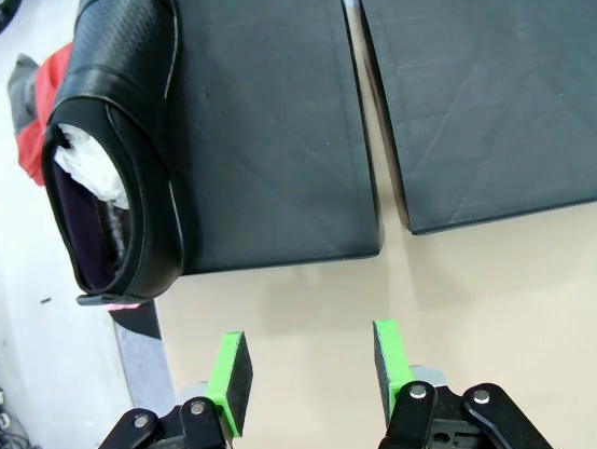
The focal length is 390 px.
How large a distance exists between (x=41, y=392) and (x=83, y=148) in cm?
199.3

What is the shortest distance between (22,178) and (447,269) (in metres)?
2.034

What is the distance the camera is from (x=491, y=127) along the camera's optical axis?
0.231 m

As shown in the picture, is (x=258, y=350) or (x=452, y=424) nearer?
(x=452, y=424)

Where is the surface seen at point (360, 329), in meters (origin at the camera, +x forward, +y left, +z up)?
(0.319, -0.052, -0.089)

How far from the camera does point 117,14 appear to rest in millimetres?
210

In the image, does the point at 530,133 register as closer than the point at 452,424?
No

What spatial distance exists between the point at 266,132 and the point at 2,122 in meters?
2.270

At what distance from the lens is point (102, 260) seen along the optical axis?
0.793ft

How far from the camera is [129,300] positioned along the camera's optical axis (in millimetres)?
216

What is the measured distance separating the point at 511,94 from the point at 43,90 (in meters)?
0.707

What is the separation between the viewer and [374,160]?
1.019 ft

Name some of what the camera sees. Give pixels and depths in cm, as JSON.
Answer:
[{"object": "inner stand panel", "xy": [499, 91], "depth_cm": 22.5}]

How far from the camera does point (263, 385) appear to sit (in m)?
0.337

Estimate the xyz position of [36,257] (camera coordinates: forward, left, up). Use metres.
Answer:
(1.570, 1.253, -0.145)

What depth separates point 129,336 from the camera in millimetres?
1435

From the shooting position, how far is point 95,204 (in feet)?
0.818

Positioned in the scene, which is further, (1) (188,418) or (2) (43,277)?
(2) (43,277)
